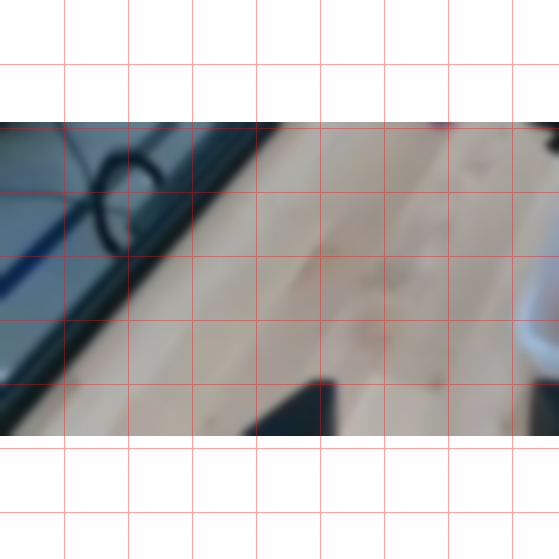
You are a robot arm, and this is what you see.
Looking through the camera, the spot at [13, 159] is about 225.7 cm away.
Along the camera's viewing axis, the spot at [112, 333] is 50.4 cm out.
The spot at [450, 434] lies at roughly 38.7 cm from the camera.
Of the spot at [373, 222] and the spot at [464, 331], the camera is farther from the spot at [373, 222].
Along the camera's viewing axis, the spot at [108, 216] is 179.1 cm out.
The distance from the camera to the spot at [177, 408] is 44.8 cm.
